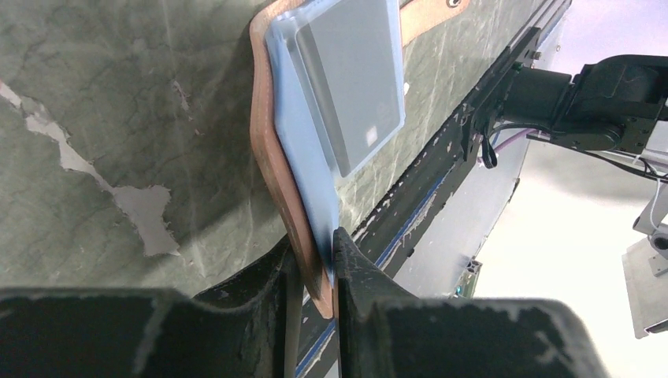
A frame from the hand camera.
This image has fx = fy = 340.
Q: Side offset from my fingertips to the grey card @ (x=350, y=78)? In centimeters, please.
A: 1.3 centimeters right
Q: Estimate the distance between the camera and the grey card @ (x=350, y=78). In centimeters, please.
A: 15.8 centimeters
